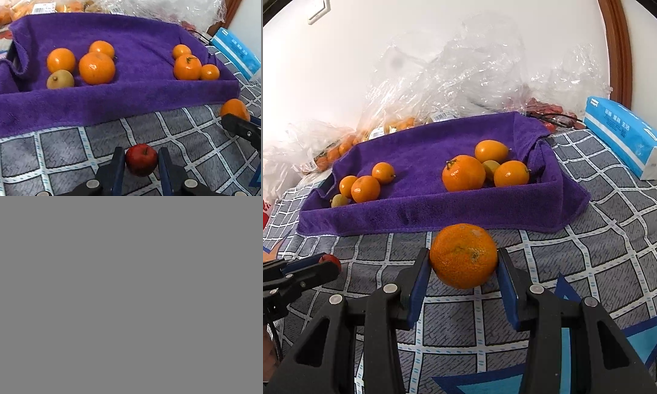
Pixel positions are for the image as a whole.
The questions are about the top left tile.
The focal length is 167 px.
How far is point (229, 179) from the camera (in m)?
0.151
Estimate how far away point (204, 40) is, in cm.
45.2
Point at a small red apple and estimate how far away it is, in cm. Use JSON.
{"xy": [141, 159], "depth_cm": 10.8}
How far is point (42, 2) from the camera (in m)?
0.243
